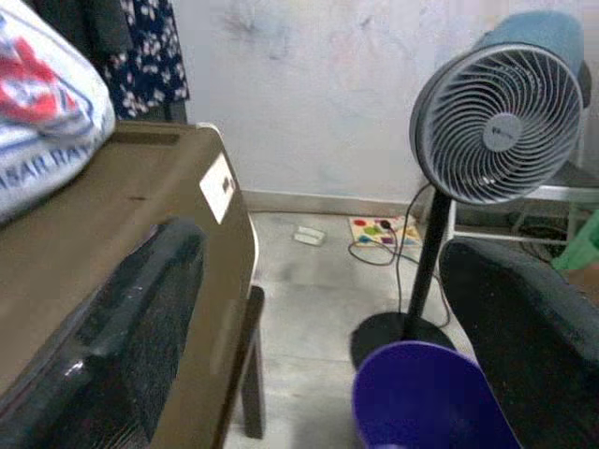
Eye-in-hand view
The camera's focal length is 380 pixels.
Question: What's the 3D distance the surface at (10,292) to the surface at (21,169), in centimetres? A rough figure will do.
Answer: about 11 cm

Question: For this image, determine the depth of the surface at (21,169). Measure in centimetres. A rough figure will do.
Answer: about 30 cm

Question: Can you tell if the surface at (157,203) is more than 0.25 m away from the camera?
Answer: yes

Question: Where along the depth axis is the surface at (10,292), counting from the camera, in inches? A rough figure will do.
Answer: about 9 in

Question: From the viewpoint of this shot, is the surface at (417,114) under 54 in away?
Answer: yes

